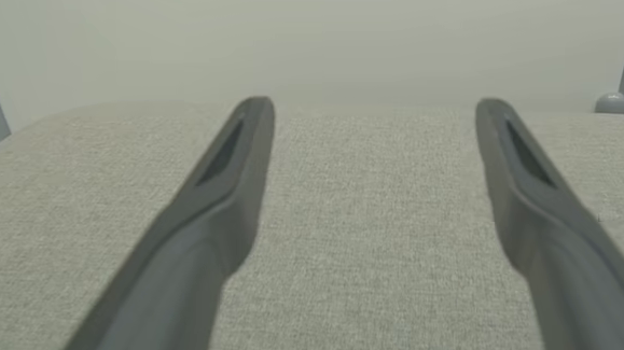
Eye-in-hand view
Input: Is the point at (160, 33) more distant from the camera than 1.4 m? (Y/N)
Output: N
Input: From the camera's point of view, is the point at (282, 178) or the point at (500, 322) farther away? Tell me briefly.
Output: It's the point at (282, 178).
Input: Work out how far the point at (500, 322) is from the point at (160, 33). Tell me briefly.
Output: Estimated: 0.647 m.
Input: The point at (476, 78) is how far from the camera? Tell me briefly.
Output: Looks like 0.684 m.
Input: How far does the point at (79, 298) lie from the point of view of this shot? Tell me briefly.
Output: 0.296 m from the camera.
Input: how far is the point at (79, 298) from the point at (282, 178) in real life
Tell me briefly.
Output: Just about 0.130 m.
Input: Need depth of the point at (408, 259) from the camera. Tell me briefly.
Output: 0.287 m, roughly.
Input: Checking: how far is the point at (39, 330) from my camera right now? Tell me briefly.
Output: That's 0.284 m.
